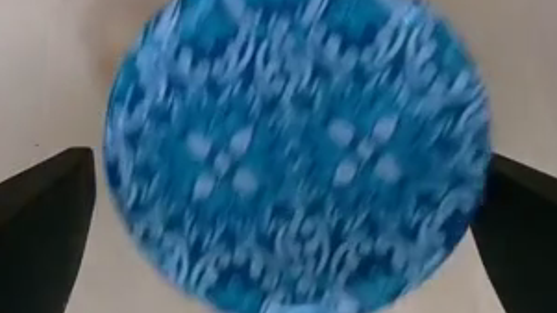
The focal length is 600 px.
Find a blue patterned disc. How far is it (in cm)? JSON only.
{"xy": [295, 139], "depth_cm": 9.5}
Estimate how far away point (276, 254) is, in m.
0.098
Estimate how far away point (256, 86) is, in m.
0.094
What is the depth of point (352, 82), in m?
0.093
